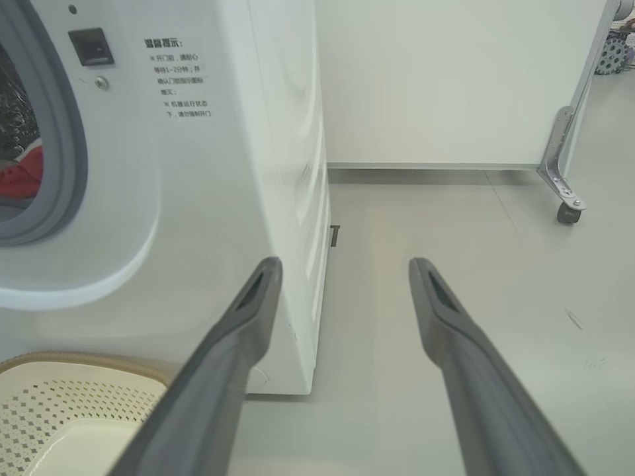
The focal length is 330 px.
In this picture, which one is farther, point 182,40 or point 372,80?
point 372,80

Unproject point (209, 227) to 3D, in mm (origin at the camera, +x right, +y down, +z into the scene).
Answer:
(-90, -8, 274)

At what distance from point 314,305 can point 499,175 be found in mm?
775

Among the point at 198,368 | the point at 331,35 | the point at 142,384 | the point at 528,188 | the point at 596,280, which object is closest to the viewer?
the point at 198,368

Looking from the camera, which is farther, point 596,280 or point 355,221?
point 355,221

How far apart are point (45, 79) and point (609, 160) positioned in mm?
1368

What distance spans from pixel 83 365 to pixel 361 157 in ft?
2.385

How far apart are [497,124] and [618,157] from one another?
0.592m

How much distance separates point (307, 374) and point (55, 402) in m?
0.357

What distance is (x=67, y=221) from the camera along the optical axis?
1.000ft

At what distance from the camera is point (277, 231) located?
293 millimetres

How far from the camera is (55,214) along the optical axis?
0.297 m

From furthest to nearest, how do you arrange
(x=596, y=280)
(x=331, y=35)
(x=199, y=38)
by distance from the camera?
(x=331, y=35), (x=596, y=280), (x=199, y=38)

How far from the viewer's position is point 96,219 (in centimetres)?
30.0

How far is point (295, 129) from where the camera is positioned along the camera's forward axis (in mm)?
379

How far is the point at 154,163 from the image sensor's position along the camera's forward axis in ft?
0.809

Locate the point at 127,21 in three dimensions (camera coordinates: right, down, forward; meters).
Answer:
(-0.108, -0.123, 0.192)

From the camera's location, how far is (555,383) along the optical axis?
0.445 m

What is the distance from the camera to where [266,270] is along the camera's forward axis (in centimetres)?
10.2

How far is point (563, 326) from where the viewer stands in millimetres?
523

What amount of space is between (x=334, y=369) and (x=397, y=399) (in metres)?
0.107

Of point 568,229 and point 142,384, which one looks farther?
point 568,229

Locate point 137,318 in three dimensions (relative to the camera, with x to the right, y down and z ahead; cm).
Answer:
(-19.9, 8.9, 35.7)
